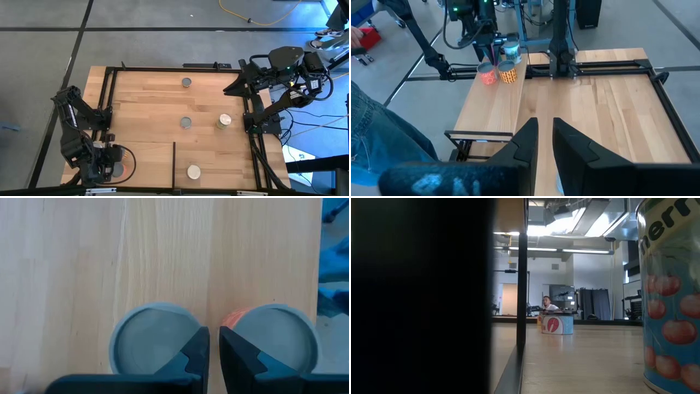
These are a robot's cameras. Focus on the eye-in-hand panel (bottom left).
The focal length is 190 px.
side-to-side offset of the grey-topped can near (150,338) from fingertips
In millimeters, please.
I'd say 40 mm to the left.
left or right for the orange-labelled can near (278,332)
I'm going with right.
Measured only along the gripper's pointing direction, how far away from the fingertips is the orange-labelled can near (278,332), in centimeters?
2.2 cm ahead.
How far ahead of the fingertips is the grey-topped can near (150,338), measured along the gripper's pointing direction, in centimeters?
Approx. 2.3 cm.
